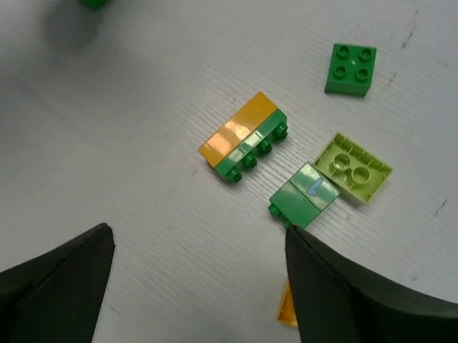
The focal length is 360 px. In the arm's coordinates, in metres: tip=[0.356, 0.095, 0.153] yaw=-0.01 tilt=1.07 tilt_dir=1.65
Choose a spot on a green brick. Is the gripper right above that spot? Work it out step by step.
Green brick: at (353, 61)
Going straight down, the gripper lands at: (234, 245)
Gap right in the image ≈ 0.092 m
Gap up in the image ≈ 0.134 m
Image right, in the arm's axes = (cos(yaw), sin(yaw)) = (cos(-0.01), sin(-0.01)) = (1.000, -0.010)
Image up, in the arm's axes = (-sin(yaw), cos(yaw)) = (0.010, 1.000)
Move = gap right × image right + gap up × image up = 0.092 × (1.000, -0.010) + 0.134 × (0.010, 1.000) = (0.093, 0.133) m
Goal = tip + move = (0.356, 0.095) + (0.093, 0.133) = (0.449, 0.228) m
Distance to move = √(0.093² + 0.133²) = 0.162 m
Lined up (within 0.02 m)? 0.162 ≥ 0.02, so no
